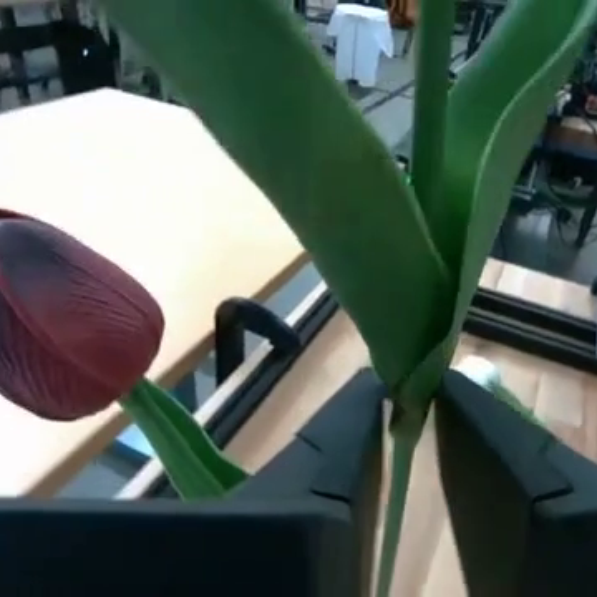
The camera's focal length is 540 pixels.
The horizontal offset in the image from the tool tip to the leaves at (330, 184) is 1.5 centimetres left.
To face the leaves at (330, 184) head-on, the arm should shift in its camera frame up.
